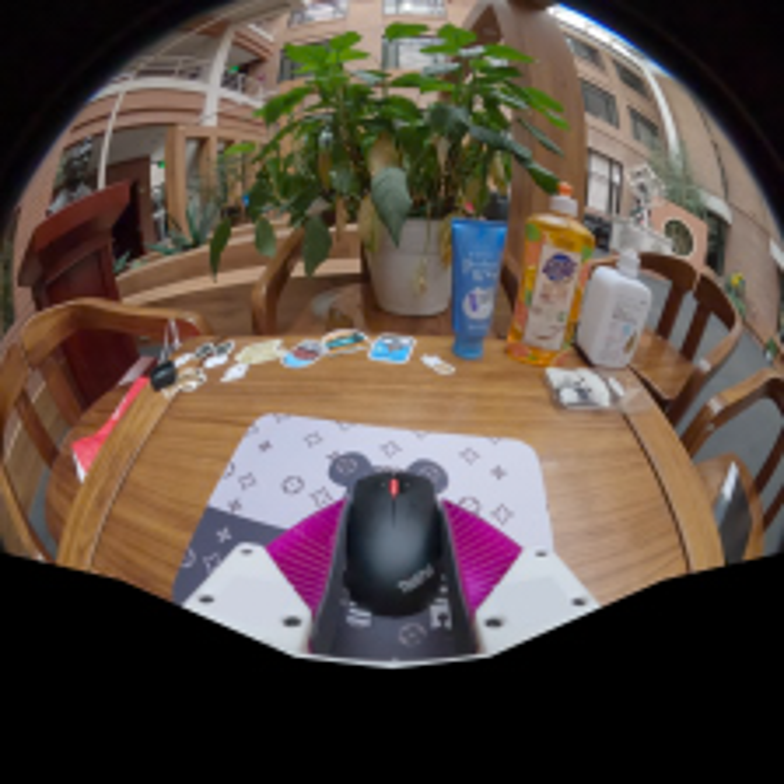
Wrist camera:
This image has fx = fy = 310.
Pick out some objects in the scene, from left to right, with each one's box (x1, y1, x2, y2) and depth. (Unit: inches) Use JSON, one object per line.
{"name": "white patterned mouse pad", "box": [172, 413, 553, 606], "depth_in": 9.0}
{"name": "sticker", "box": [220, 364, 248, 382], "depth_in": 13.2}
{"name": "sticker", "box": [234, 340, 287, 364], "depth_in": 14.6}
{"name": "sticker", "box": [280, 340, 326, 368], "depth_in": 14.6}
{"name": "sticker", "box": [322, 329, 371, 357], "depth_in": 15.2}
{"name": "sticker", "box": [368, 332, 416, 364], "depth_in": 14.8}
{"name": "sticker", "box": [420, 354, 455, 374], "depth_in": 13.6}
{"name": "blue squeeze tube", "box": [452, 217, 508, 360], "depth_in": 11.0}
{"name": "orange soap bottle", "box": [508, 182, 595, 368], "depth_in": 10.3}
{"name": "clear plastic packet", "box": [546, 368, 651, 413], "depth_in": 11.6}
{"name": "white pump bottle", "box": [578, 248, 651, 368], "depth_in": 11.4}

